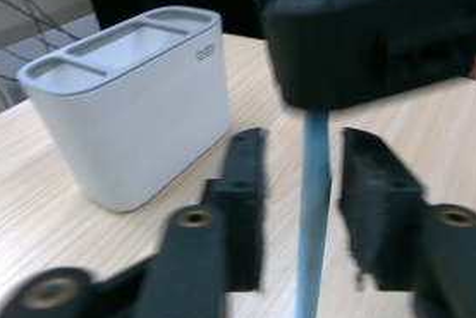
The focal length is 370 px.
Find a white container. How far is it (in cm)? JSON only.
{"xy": [128, 90], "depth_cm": 24.2}
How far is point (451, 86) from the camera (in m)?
0.413
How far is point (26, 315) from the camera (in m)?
0.063
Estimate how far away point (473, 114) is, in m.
0.371
